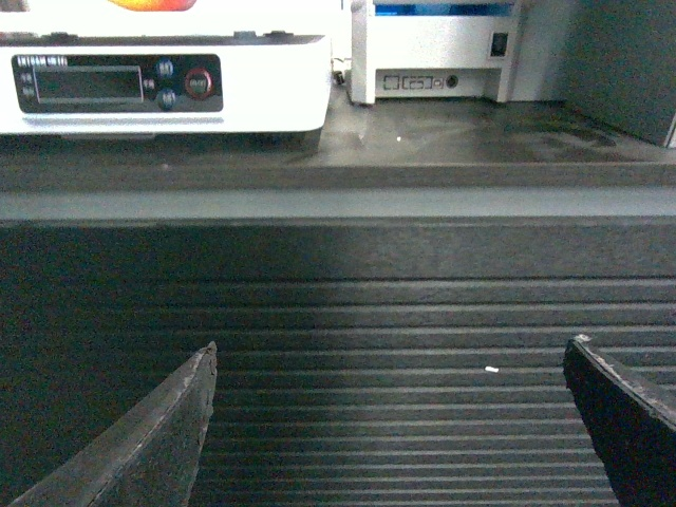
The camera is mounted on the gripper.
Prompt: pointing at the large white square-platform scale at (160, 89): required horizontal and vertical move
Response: Left 133 millimeters, then up 29 millimeters.

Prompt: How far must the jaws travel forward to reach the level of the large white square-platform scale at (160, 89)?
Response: 216 millimeters.

